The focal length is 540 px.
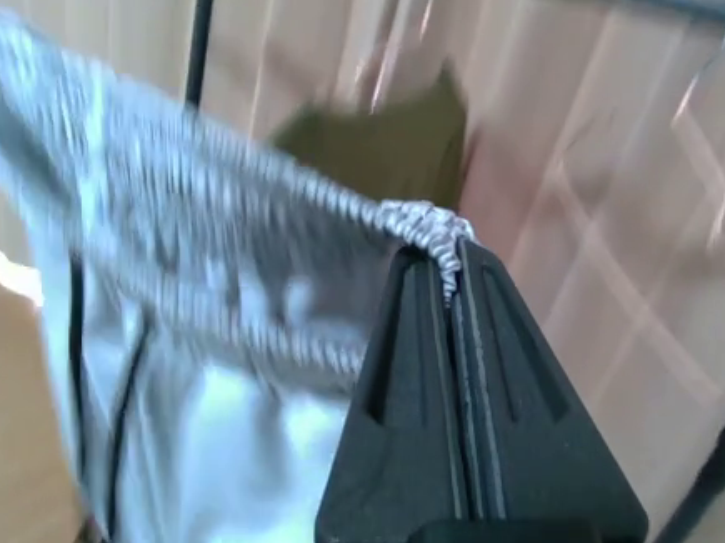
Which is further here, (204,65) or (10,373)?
(10,373)

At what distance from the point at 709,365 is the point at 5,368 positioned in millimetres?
1516

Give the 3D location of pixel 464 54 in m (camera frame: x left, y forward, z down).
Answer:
(-0.131, 0.686, -0.277)

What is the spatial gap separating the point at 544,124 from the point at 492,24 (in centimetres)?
13.8

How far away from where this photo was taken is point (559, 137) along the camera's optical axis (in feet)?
2.175

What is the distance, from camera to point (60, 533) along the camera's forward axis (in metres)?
1.068

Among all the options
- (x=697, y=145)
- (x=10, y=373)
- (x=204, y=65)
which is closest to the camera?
(x=697, y=145)

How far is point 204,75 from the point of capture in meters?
0.914

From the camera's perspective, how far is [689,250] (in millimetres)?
625

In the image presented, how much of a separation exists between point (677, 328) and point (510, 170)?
0.294 m

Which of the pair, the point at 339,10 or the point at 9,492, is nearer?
the point at 339,10

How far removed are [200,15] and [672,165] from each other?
709 mm

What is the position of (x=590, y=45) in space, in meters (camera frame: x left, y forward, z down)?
(-0.265, 0.612, -0.262)

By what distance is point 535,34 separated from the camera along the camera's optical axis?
645 mm

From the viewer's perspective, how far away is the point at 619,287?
0.681 meters

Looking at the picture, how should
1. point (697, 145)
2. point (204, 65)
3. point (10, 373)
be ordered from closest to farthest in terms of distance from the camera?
point (697, 145) < point (204, 65) < point (10, 373)

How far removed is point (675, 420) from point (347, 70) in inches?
25.91

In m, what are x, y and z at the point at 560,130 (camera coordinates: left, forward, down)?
(-0.247, 0.660, -0.175)

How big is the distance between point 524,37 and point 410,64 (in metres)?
0.157

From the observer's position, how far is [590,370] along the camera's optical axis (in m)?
0.736

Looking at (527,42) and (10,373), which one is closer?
(527,42)

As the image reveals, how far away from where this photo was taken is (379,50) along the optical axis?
75.2 centimetres

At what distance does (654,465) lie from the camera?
0.723 m
